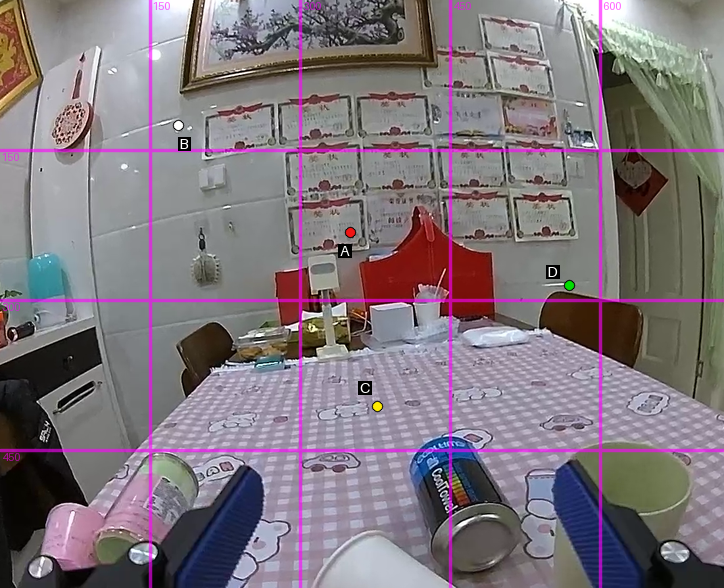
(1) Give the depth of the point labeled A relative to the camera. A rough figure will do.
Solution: 1.4 m
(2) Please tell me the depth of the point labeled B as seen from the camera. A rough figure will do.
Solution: 1.4 m
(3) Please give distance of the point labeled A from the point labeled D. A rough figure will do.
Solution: 0.9 m
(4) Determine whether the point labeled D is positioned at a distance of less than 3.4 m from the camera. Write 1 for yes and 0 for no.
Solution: 1
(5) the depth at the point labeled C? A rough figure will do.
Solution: 0.6 m
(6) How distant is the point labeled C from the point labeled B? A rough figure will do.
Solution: 1.4 m
